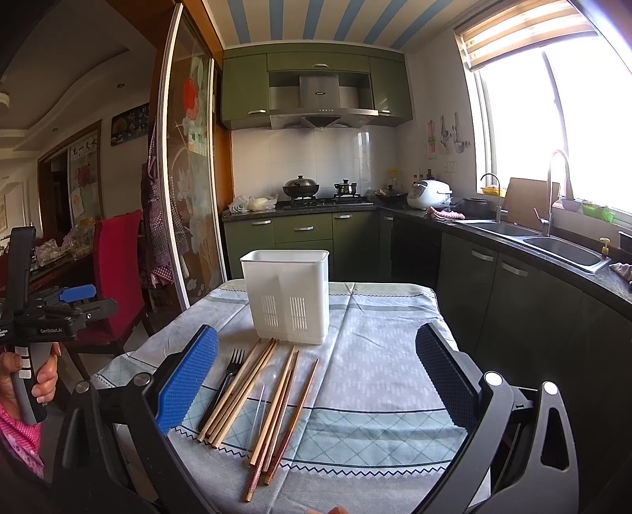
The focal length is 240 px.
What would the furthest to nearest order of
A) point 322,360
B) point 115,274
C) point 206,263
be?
point 206,263
point 115,274
point 322,360

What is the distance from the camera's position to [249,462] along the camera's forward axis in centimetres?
18.8

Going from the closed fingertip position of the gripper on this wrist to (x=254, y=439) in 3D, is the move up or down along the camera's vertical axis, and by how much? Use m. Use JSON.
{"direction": "down", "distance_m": 0.176}

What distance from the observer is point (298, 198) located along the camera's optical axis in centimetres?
211.1

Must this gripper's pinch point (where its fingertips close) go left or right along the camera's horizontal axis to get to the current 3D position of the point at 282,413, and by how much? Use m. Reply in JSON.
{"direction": "left", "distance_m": 0.041}

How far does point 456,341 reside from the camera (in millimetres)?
1003

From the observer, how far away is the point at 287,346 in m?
0.413

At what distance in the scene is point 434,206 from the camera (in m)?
1.501

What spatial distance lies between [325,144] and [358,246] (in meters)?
1.090

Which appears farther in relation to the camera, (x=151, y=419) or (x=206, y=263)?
(x=206, y=263)

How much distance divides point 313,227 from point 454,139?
1.359m

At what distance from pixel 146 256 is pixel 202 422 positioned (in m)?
1.353

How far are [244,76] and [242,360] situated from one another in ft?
7.212

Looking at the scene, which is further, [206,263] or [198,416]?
[206,263]

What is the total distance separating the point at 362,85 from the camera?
1919 millimetres

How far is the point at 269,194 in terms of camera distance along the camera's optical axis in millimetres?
2294

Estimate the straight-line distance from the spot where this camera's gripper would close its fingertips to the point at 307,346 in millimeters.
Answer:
300

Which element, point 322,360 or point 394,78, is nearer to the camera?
point 322,360

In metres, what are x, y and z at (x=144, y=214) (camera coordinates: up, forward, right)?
(0.258, 1.103, -0.945)

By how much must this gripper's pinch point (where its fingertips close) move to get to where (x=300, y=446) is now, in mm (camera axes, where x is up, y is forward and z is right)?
(-175, 90, -16)

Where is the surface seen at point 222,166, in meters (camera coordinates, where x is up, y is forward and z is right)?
(0.852, 1.966, -0.819)

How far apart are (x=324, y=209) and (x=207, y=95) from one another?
1.304 m

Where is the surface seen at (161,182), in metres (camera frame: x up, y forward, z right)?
(0.338, 0.861, -0.657)

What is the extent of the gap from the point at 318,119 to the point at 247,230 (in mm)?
1153

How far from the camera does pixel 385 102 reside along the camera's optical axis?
180.5 cm

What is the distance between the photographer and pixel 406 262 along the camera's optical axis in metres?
1.524

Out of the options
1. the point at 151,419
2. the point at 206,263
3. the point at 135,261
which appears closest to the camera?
the point at 151,419
